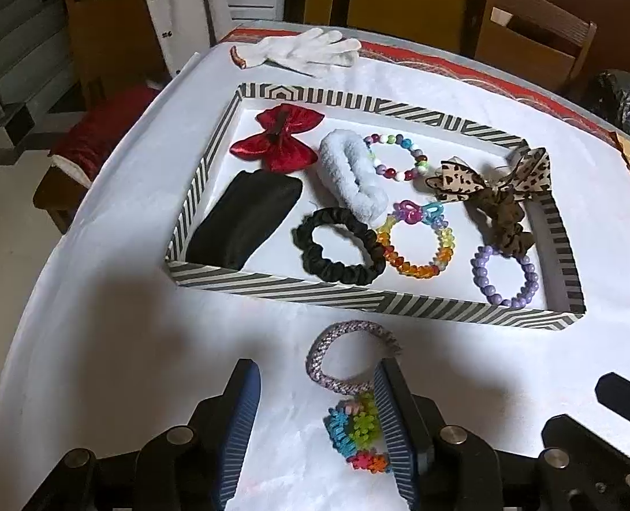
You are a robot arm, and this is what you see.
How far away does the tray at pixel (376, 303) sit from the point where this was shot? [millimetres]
237 mm.
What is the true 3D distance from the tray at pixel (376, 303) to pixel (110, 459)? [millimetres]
I get 195 mm.
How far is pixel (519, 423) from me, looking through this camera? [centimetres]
The camera is 21 cm from pixel (519, 423).
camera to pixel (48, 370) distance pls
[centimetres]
It's roughly 20 cm from the lens.
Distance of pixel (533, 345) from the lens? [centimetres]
Looks like 25 cm.
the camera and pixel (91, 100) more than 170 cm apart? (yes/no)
no
